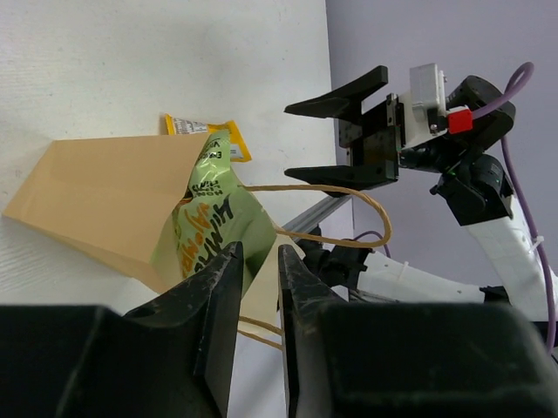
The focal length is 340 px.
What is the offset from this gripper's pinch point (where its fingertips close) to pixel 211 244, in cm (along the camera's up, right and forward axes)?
(-0.3, -3.2, 6.0)

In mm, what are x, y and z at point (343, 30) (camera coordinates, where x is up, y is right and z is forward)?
(413, 160, 768)

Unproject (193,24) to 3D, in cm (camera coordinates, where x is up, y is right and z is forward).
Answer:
(24.3, -10.1, 43.9)

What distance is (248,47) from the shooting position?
1.746ft

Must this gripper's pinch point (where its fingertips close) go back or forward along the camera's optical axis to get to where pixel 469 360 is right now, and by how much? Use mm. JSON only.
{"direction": "back", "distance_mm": 119}

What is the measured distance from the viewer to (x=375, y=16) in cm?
72.7

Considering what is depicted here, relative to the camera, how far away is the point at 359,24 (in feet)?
2.452

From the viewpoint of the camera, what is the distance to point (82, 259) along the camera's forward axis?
351mm

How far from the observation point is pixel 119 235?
0.659ft

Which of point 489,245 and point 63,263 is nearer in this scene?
point 63,263

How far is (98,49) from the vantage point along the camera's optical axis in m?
0.343

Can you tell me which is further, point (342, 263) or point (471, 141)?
point (342, 263)

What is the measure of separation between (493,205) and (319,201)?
40.3cm

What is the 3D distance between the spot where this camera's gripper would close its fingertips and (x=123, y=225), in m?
0.101

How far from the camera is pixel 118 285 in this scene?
0.387m

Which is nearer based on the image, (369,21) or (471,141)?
(471,141)

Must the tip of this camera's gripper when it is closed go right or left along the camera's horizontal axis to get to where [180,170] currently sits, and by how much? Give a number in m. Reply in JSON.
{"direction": "left", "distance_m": 0.050}

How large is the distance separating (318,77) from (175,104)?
399 millimetres

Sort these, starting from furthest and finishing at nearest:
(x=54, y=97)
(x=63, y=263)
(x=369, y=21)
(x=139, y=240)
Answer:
(x=369, y=21) > (x=63, y=263) > (x=54, y=97) > (x=139, y=240)

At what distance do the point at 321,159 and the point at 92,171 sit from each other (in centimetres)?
57.3

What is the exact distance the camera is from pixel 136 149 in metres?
0.244

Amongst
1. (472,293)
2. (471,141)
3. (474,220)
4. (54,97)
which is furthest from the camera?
(472,293)

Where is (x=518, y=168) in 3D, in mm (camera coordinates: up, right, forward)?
(88, 494, 680)

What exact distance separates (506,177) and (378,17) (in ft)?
1.558

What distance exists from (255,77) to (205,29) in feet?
0.385

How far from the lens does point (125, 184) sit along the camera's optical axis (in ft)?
0.745

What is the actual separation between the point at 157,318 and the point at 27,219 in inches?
10.11
